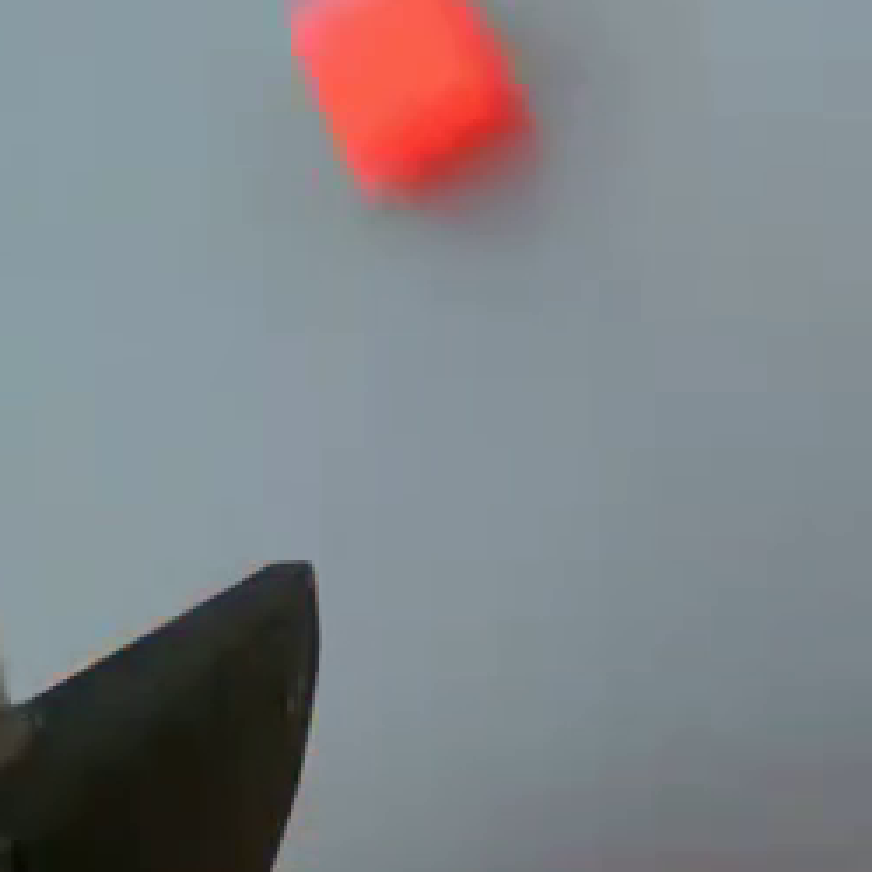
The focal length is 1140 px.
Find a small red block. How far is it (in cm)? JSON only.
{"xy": [407, 61], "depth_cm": 20.2}
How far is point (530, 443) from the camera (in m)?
0.23
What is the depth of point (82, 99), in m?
0.26
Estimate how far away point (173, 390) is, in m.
0.25
